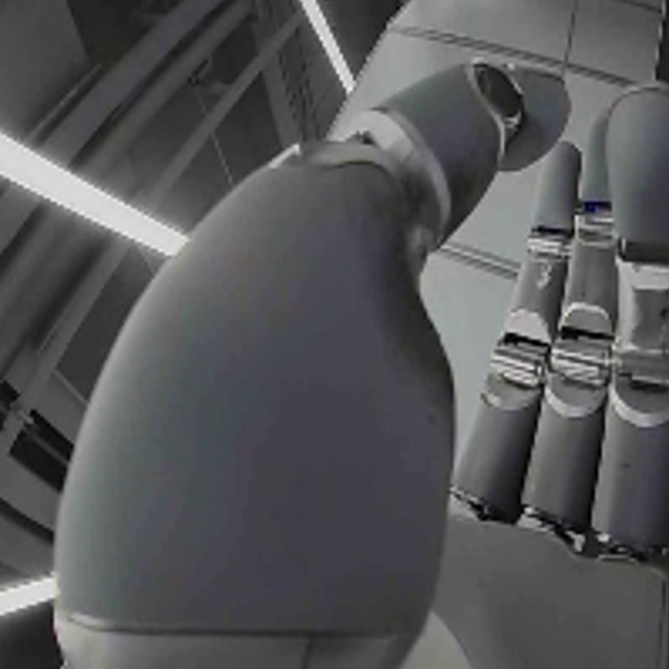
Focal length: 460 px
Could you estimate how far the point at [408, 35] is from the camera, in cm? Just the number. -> 185.0
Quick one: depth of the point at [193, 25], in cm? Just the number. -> 214.5
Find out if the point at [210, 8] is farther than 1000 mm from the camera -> Yes.
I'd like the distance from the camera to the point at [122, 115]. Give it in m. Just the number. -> 2.060
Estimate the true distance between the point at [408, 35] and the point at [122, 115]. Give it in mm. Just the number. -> 1430
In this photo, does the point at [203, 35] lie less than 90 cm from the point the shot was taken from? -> No.
